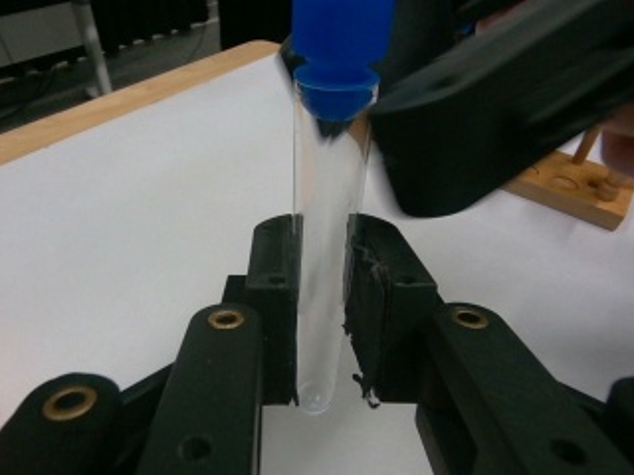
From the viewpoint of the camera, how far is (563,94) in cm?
6.8

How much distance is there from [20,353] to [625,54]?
0.922 feet

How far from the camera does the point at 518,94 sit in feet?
0.218

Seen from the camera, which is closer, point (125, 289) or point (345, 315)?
point (345, 315)

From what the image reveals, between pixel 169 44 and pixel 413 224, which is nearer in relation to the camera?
pixel 413 224

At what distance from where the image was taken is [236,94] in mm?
483

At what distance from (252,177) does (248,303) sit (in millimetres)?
300

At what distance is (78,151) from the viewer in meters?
0.378

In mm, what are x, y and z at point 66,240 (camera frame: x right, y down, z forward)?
(-180, 2, 293)

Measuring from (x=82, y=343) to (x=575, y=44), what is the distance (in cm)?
25.8

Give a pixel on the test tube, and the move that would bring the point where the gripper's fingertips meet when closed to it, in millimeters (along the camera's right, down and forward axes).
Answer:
(327, 246), offset (2, -6, -33)

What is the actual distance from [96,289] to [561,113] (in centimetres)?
26.9

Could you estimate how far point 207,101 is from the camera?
0.463 meters

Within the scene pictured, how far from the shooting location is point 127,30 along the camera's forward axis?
2132 millimetres

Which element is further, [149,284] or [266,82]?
[266,82]

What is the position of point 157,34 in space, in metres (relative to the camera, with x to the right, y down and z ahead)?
(-0.875, -1.112, 2.281)

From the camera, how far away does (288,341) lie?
7.8cm

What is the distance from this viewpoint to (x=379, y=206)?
0.348 m
